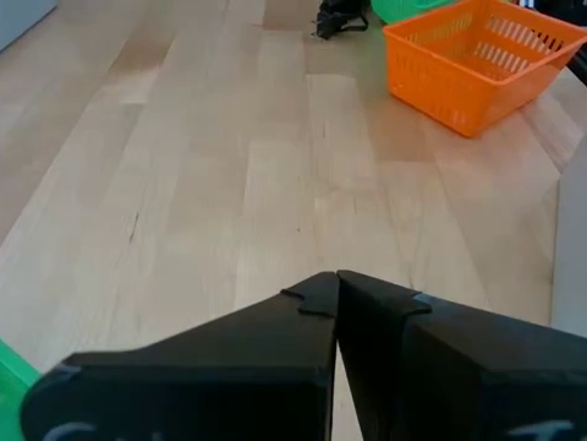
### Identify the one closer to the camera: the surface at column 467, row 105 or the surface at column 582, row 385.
surface at column 582, row 385

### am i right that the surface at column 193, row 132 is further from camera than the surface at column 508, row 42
No

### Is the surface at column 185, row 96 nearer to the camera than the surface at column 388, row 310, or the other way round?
surface at column 388, row 310

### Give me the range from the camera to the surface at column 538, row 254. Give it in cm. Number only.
24.1

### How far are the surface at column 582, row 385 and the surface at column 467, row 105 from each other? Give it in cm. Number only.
30.3

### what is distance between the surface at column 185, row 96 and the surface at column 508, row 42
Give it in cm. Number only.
31.0

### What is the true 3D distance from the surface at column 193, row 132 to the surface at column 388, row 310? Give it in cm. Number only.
27.6

